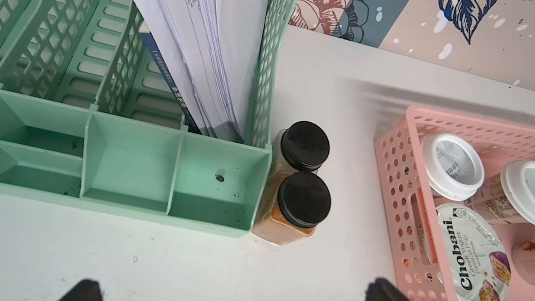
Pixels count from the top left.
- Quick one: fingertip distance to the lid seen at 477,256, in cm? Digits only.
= 33.6
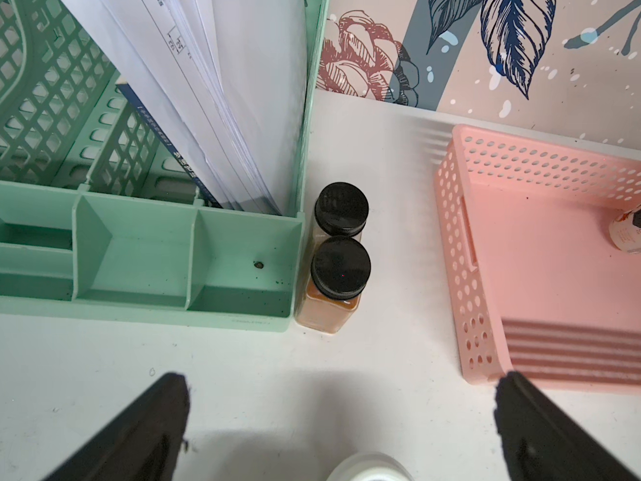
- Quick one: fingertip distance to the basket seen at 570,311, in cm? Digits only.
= 39.2
